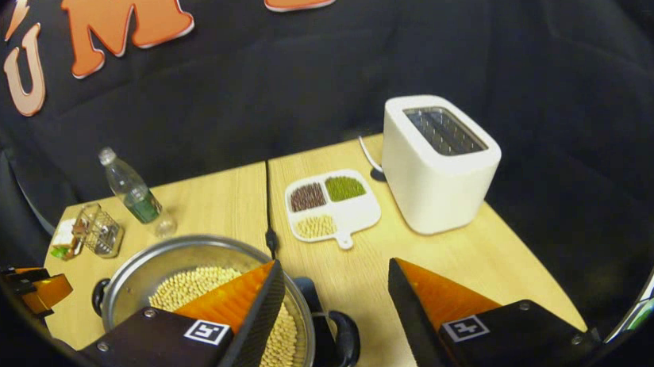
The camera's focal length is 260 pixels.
So which is further, the spot at (295, 86) or the spot at (258, 247)?
The spot at (295, 86)
The spot at (188, 218) is further than the spot at (442, 246) by how much? Roughly is fine.
108 millimeters
What's the depth to the spot at (387, 246)? Roughly is fine.
402 millimeters
